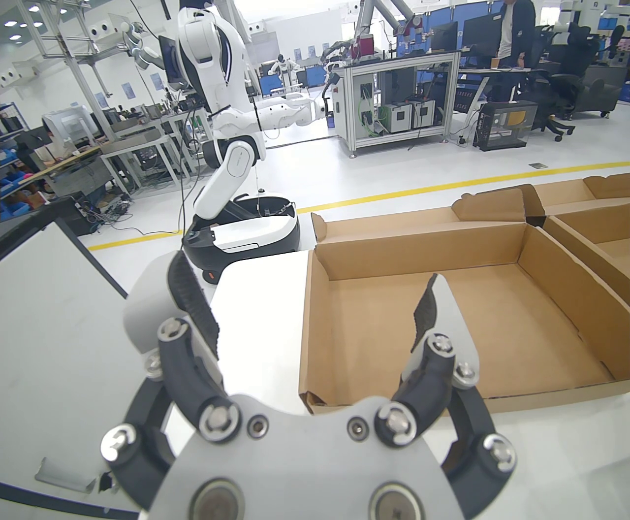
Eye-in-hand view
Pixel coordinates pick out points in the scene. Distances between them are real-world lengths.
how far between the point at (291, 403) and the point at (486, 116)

Roughly 3.34 m.

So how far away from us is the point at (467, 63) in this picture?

Roughly 2.51 m.

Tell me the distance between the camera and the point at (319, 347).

Roughly 0.26 m.

